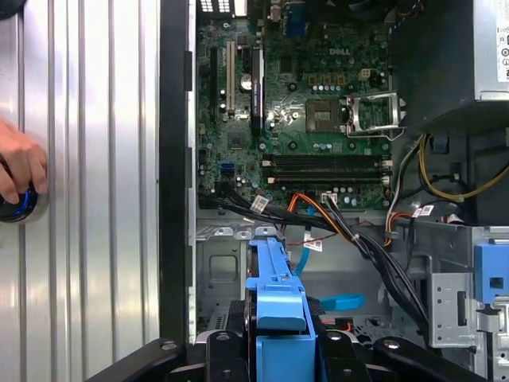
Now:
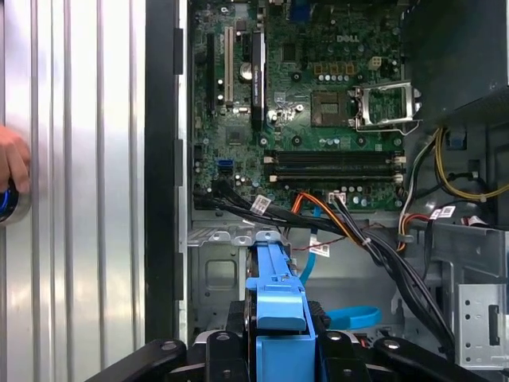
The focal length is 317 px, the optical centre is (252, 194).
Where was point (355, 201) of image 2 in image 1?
[346, 201]
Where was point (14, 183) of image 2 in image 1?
[33, 185]
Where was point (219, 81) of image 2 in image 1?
[222, 91]
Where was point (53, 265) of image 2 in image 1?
[69, 260]
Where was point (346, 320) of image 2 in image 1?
[331, 302]
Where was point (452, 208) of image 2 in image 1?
[431, 207]
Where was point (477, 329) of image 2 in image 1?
[447, 312]
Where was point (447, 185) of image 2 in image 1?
[429, 186]
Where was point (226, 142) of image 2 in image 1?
[228, 146]
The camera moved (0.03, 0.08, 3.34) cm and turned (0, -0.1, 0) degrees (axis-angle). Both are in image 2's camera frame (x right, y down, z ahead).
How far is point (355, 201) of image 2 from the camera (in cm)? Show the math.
In image 1: (346, 201)
Lens distortion: small
With the camera's turn undone = (346, 201) rotated by (0, 0.1, 0) degrees = (347, 201)
Shift in x = 347 - 355 = -8 px, too small to triangulate
Depth by eye ≈ 36.0 cm
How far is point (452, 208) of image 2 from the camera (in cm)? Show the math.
In image 1: (431, 207)
Lens distortion: small
With the camera's turn undone = (431, 207) rotated by (0, 0.1, 0) degrees = (432, 207)
Shift in x = 432 - 452 = -20 px
Pixels from centre = 432 - 252 = 180 px
Depth = (focal length × move right - pixels from centre × move ahead) / shift = (317 × 0.03 - 180 × 3.34) / (-20) = (9.51 - 601.2) / (-20) = -591.69 / (-20) = 29.6 cm
